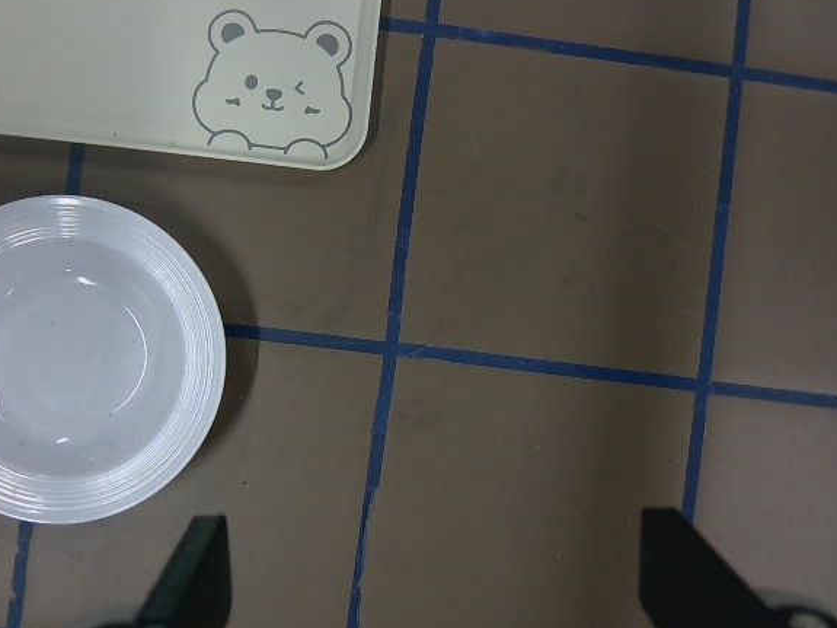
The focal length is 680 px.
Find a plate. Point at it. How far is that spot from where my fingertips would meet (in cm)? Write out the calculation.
Where the fingertips would meet: pixel (429, 526), depth: about 16.0 cm
Plate: pixel (63, 354), depth: about 48.7 cm
Forward = object depth - fingertip depth = 48.7 - 16.0 = 32.7 cm
Right of the fingertips: about -23.9 cm
Down from the fingertips: about -0.6 cm
Distance = sqrt(forward^2 + right^2 + down^2) = sqrt(32.7^2 + (-23.9)^2 + (-0.6)^2) = 40.5 cm
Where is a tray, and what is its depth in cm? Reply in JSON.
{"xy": [88, 37], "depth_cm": 49.1}
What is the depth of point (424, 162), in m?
0.502
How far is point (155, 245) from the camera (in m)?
0.463
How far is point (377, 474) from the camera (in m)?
0.500
